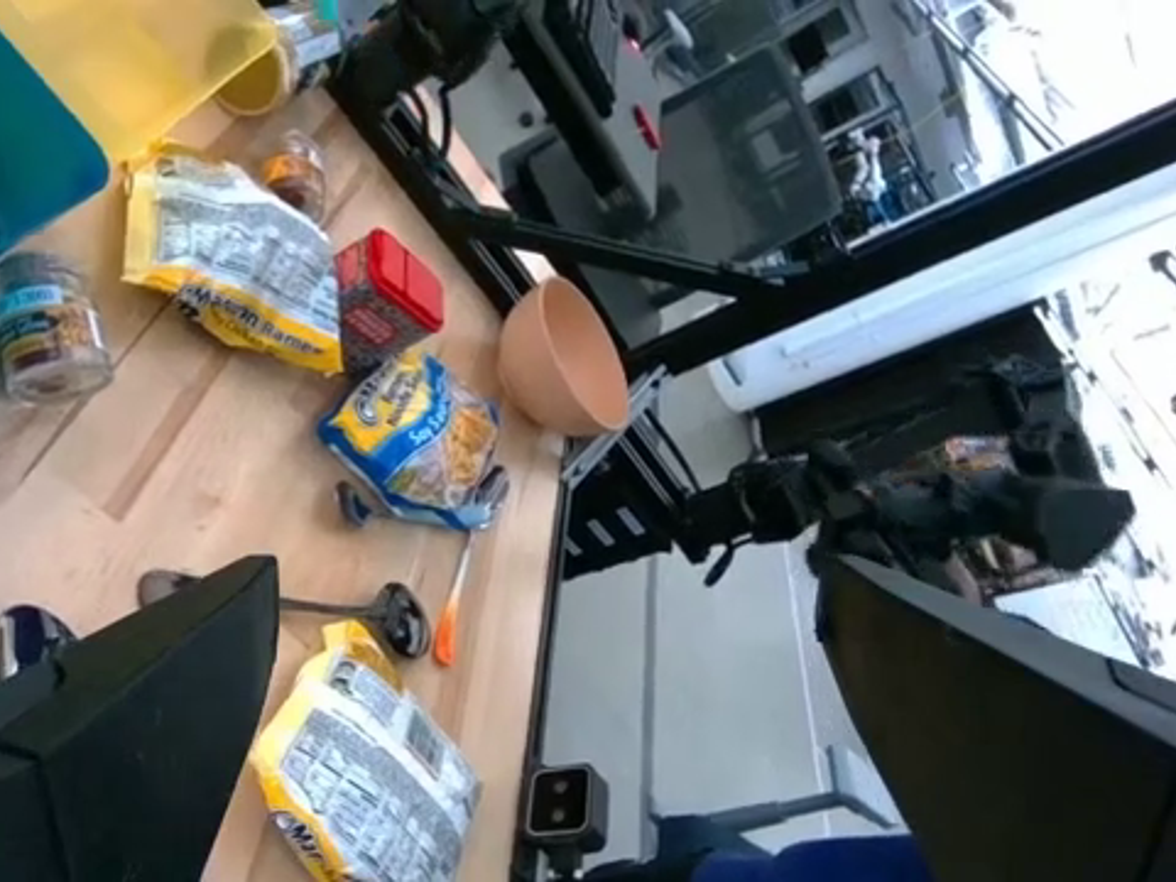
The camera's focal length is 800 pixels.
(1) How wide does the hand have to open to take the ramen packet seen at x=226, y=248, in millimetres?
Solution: Close to 84 mm.
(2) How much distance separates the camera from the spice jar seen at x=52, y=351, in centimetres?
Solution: Somewhere near 32.1 cm.
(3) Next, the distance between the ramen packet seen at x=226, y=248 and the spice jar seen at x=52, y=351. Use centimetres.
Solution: My estimate is 11.9 cm.
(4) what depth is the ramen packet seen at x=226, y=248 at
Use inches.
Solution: About 16.2 in.
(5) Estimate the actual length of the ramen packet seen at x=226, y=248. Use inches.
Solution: 5.0 in end to end.
